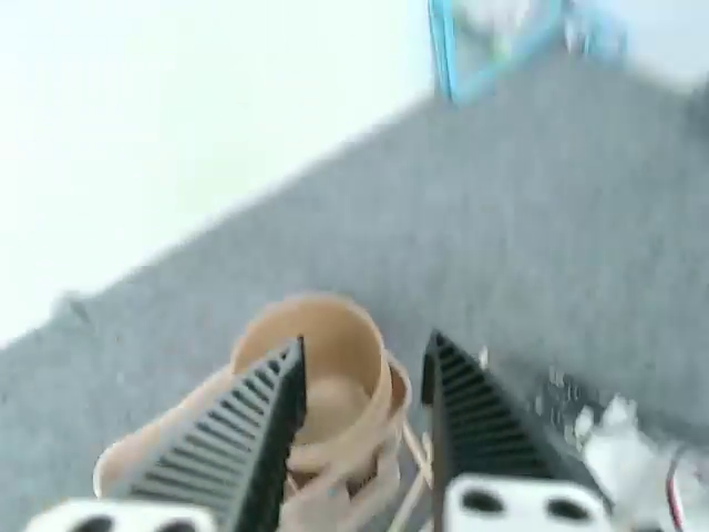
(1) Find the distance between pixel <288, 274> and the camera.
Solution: Relative to the camera, pixel <288, 274> sits at a depth of 46.8 centimeters.
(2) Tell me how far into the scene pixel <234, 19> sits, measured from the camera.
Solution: From where the picture was taken, pixel <234, 19> is about 42.9 centimeters away.
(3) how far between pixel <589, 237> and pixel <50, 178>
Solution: The direct distance between pixel <589, 237> and pixel <50, 178> works out to 47.4 centimeters.
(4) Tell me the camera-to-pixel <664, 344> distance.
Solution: Measured from the camera, pixel <664, 344> is 40.2 centimeters away.
